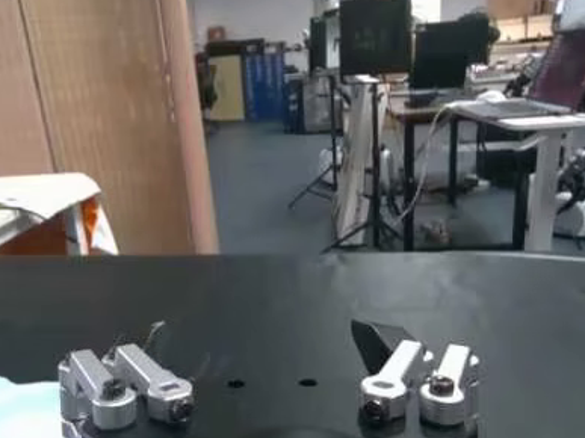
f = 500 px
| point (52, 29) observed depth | 1.7 metres. |
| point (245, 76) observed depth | 6.5 metres. |
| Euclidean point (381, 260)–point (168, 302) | 0.3 metres. |
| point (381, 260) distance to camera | 0.6 metres. |
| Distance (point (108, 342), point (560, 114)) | 1.5 metres. |
